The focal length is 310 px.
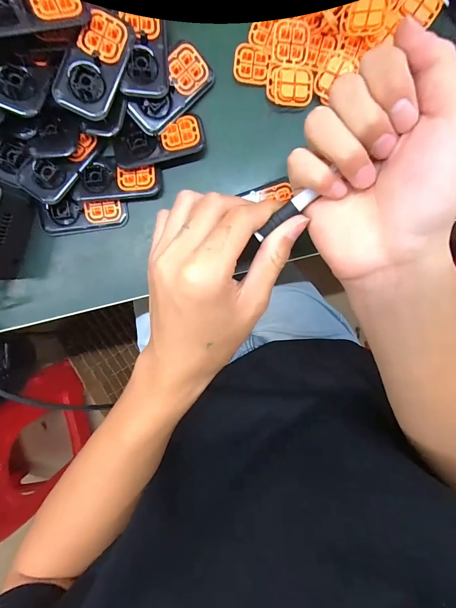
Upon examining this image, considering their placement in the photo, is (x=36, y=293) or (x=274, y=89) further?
(x=36, y=293)

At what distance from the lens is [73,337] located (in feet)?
3.346

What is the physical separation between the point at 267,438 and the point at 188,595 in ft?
0.438

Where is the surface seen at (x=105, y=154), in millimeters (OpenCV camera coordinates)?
(-105, -127, 262)

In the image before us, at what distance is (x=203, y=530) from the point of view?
0.684ft

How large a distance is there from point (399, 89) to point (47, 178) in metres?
0.255

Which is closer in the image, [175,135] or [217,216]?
[217,216]

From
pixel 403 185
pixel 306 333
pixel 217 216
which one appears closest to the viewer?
pixel 403 185

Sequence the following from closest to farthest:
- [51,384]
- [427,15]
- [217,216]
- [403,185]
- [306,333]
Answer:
[403,185] → [217,216] → [427,15] → [306,333] → [51,384]

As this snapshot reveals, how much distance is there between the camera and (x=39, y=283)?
28.3 cm

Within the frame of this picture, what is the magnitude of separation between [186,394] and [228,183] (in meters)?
0.184

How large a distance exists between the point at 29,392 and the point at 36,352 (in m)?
0.114

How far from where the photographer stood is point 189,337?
20.3cm

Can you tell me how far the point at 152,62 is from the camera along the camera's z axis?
235mm

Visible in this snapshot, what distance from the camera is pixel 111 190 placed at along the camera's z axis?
26.3 centimetres

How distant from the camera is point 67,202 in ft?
0.870

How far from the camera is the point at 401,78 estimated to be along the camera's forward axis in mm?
155

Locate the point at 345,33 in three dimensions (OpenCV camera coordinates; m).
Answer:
(0.095, -0.217, 0.247)

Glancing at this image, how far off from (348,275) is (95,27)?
24.8cm

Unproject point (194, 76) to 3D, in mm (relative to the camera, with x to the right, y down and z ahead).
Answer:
(-27, -184, 249)

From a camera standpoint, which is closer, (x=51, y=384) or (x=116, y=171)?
(x=116, y=171)

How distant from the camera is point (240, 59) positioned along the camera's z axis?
9.90 inches

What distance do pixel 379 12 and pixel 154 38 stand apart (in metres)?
0.172
